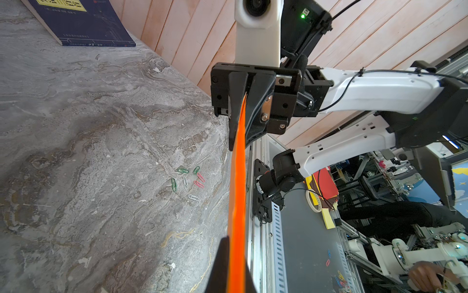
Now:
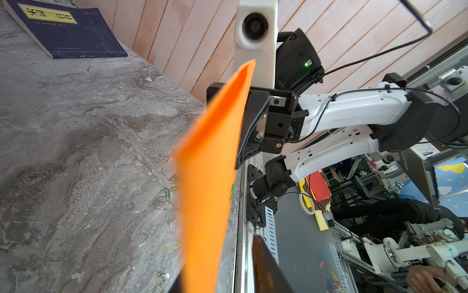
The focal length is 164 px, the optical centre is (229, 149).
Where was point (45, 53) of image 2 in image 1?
[55, 40]
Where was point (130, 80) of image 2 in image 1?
[138, 70]
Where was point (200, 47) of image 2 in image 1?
[209, 38]
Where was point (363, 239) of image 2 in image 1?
[370, 239]
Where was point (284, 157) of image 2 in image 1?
[292, 151]
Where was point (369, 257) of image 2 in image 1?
[377, 258]
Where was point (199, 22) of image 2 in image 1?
[208, 11]
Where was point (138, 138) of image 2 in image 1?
[145, 127]
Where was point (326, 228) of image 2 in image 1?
[333, 226]
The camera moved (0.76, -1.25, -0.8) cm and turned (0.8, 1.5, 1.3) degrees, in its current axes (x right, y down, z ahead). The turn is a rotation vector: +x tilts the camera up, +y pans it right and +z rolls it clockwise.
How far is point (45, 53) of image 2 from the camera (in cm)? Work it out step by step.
In image 1: (55, 40)
Lens distortion: small, but non-square pixels can throw off triangulation
Depth by eye: about 34.3 cm
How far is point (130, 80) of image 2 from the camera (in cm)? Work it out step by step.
In image 1: (138, 70)
Lens distortion: small
Without the rotation = (138, 70) rotated by (-0.8, -1.5, -1.3) degrees = (131, 74)
Shift in y = 74 - 80 = -6 px, too small to triangulate
Depth by eye: about 44.9 cm
